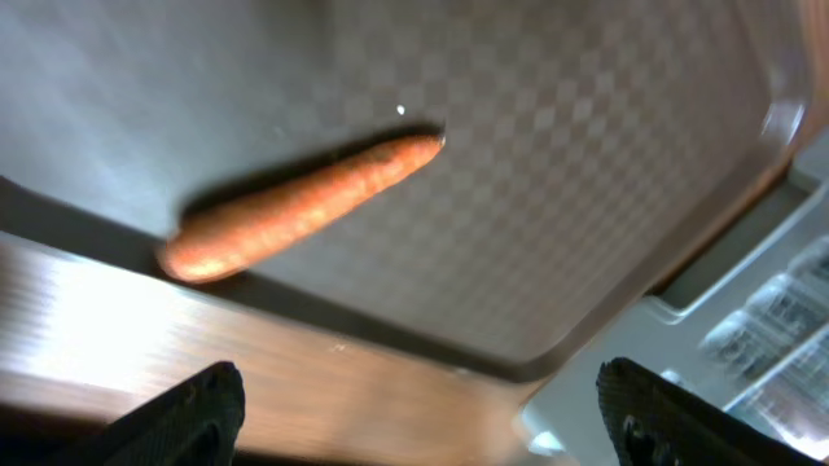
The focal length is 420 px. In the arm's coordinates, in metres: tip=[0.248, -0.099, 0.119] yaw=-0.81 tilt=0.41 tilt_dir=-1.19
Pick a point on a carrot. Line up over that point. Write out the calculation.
Carrot: at (254, 225)
Where the gripper would land: (316, 166)
Offset right in the picture: about -0.030 m
Offset up in the picture: about -0.016 m
Picture right, in the arm's axes = (cos(yaw), sin(yaw)) = (cos(-0.81), sin(-0.81)) = (0.689, -0.724)
Picture up, in the arm's axes = (-sin(yaw), cos(yaw)) = (0.724, 0.689)
Move = offset right * picture right + offset up * picture up = -0.030 * (0.689, -0.724) + (-0.016) * (0.724, 0.689) = (-0.032, 0.011) m
New position = tip + move = (0.248, -0.099) + (-0.032, 0.011) = (0.216, -0.088) m
Distance to move = sqrt((-0.032)^2 + 0.011^2) = 0.034 m
Lined up to begin with (within 0.02 m)? 0.034 >= 0.02, so no
